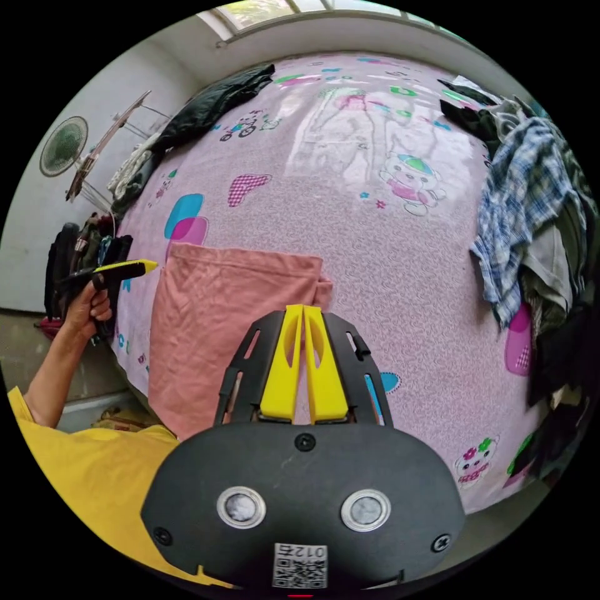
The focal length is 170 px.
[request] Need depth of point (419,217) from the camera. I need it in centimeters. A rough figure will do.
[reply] ~21 centimeters.
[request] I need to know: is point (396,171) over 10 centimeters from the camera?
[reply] Yes.
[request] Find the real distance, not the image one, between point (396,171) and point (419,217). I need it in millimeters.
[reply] ~100 millimeters.
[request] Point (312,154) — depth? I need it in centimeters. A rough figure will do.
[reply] ~27 centimeters.
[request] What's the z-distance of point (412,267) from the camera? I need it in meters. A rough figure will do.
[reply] ~0.21 meters.
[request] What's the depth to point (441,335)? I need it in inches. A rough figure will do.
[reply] ~8 inches.
